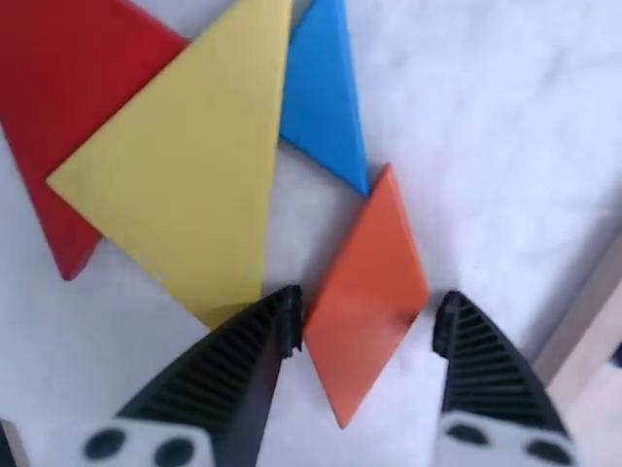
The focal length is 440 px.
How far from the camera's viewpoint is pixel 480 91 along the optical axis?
9.7 centimetres

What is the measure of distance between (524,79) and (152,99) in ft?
0.261

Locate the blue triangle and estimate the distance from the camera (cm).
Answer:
(326, 92), 9.1 cm

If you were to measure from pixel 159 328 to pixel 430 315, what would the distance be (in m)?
0.076

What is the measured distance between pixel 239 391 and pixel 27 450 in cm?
10.7

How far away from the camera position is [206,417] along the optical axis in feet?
0.267

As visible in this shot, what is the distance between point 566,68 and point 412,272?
2.19 inches

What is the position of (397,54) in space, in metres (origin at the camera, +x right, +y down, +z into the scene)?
(0.017, -0.038, 0.094)

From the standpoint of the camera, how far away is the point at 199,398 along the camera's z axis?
85 millimetres

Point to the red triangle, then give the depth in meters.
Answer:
[68,117], 0.099 meters

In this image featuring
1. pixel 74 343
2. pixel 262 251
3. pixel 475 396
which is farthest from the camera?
pixel 74 343

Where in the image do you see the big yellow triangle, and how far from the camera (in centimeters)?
(195, 186), 9.9 centimeters

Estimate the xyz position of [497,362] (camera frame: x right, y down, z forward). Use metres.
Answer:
(0.036, 0.026, 0.091)

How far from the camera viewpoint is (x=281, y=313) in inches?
4.22

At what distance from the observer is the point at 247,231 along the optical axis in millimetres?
103

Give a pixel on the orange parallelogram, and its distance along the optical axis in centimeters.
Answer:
[364,293], 10.9 centimeters

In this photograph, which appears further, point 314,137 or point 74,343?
point 74,343

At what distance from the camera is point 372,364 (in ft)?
0.383

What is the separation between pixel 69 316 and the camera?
0.410 ft

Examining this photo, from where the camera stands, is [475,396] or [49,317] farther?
[49,317]

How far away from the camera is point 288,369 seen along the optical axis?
127 millimetres
